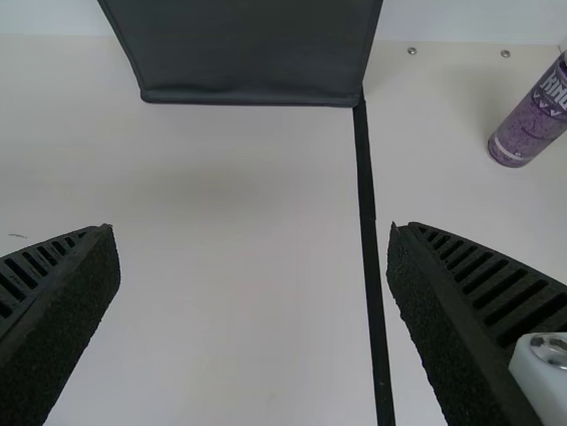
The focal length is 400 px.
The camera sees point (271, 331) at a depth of 41.8 centimeters.
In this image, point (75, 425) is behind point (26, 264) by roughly 29.0 centimeters.
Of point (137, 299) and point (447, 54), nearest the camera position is point (137, 299).
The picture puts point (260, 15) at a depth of 41.3 centimeters.
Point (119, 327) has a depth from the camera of 41.7 centimeters.
